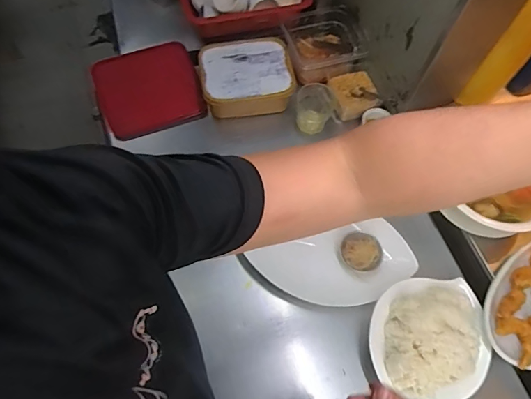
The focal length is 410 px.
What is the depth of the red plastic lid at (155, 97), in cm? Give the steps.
Endpoints: (97, 105), (197, 75)
Real size ≈ 24.8 cm
Size in pixels = √((197 - 97)² + (105 - 75)²) = 104 px
Distance = focal length × real size / size in pixels = 410 × 24.8 / 104 = 97.8 cm
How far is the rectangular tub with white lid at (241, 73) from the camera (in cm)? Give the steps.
Endpoints: (199, 78), (296, 78)
Real size ≈ 20.8 cm
Size in pixels = 296 - 199 = 97 px
Distance = focal length × real size / size in pixels = 410 × 20.8 / 97 = 87.9 cm
